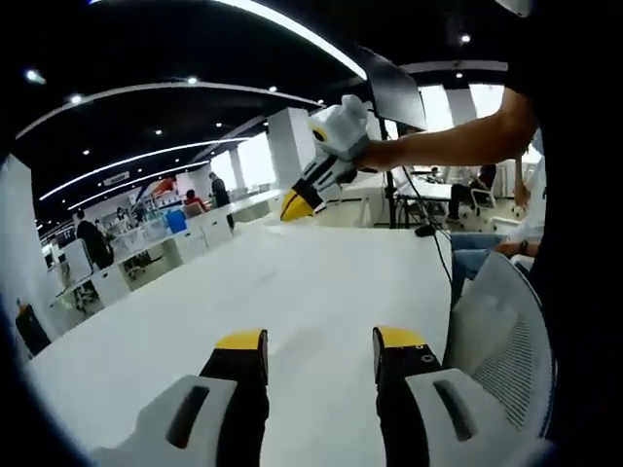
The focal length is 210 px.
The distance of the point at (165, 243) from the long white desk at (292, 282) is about 2.48 m.
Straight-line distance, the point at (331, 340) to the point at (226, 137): 6.06 m.
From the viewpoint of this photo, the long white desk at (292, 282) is 0.66 m away.
